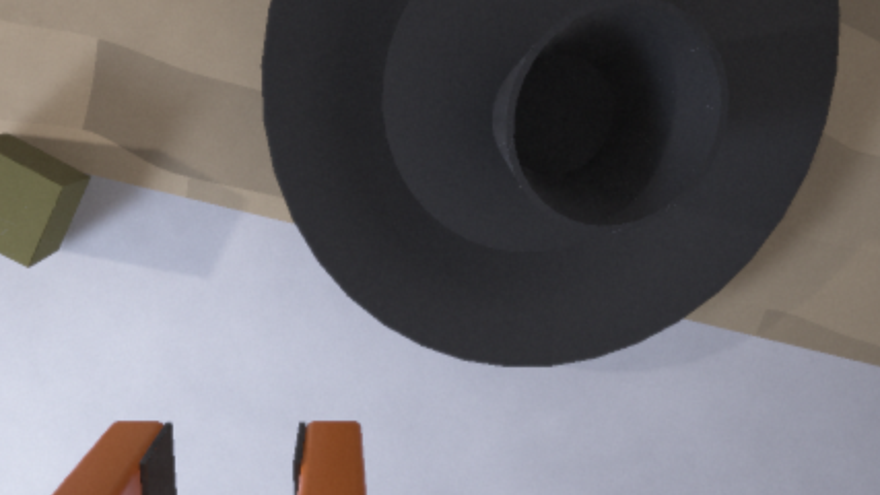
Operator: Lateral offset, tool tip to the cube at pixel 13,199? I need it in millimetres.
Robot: That's 119 mm to the left.
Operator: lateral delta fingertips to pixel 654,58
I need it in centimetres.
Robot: That's 15.0 cm to the right.
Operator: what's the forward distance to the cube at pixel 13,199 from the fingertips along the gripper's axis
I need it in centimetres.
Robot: 18.7 cm in the pointing direction.
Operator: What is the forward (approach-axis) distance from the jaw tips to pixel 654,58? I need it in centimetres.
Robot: 18.4 cm.
